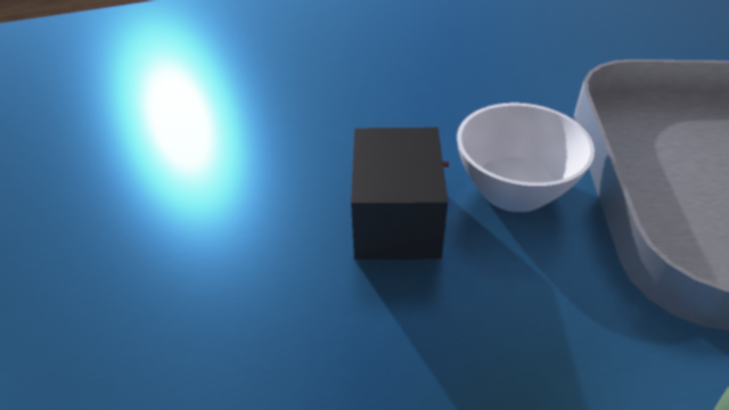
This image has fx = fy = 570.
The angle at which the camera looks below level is 44 deg.
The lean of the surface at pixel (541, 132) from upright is 24 deg.
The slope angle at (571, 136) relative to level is 73 deg.
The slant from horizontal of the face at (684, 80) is 90 deg.
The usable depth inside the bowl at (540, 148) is 1.5 inches.
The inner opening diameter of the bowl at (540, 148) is 3.6 inches.
